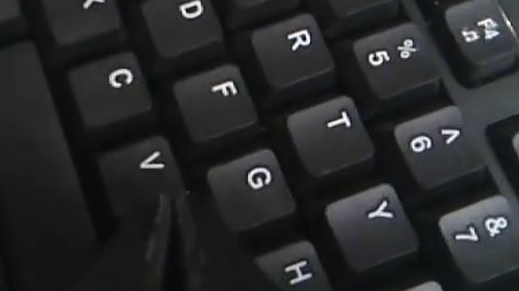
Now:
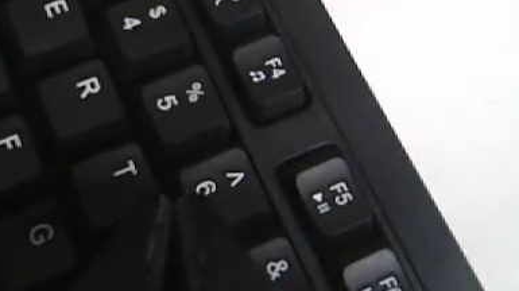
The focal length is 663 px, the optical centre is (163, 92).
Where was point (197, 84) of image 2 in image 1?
[409, 41]
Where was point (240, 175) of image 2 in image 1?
[455, 133]
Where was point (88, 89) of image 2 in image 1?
[299, 41]
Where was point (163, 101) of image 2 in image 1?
[375, 56]
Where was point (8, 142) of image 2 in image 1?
[224, 88]
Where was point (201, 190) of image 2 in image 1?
[416, 145]
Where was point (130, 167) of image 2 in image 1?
[343, 119]
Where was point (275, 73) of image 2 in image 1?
[488, 34]
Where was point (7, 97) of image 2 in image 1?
[220, 46]
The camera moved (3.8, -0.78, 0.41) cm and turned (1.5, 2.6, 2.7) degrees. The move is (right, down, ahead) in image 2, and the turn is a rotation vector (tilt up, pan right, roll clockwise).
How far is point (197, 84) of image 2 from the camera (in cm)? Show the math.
Same point in image 1: (409, 41)
Lens distortion: small
Corrected for the turn = (409, 41) rotated by (-1.5, -2.6, -2.7) degrees = (373, 48)
Parallax in x = 373 − 197 = 176 px
Pixels from centre = 373 − 163 = 210 px
Depth = (focal length × move right − pixels from centre × move ahead) / parallax = (663 × 3.8 − 210 × 0.41) / 176 = (2519.4 − 86.1) / 176 = 2433.3 / 176 = 13.8 cm
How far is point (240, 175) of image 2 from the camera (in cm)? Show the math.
Same point in image 1: (455, 133)
Lens distortion: small
Corrected for the turn = (455, 133) rotated by (-1.5, -2.6, -2.7) degrees = (422, 137)
Parallax in x = 422 − 240 = 182 px
Pixels from centre = 422 − 163 = 259 px
Depth = (focal length × move right − pixels from centre × move ahead) / parallax = (663 × 3.8 − 259 × 0.41) / 182 = (2519.4 − 106.19) / 182 = 2413.21 / 182 = 13.3 cm
